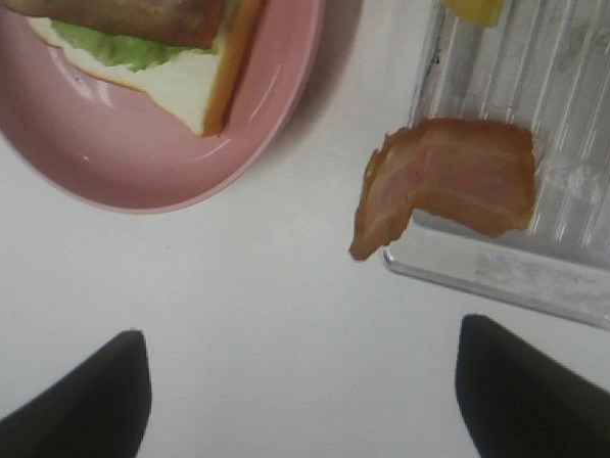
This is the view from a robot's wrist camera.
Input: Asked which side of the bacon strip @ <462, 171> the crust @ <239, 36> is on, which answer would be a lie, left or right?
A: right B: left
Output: A
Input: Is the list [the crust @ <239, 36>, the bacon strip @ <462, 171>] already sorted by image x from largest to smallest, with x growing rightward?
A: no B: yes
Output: A
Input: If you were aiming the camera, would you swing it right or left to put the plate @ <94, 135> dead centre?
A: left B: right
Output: A
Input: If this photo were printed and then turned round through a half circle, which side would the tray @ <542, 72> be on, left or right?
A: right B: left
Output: B
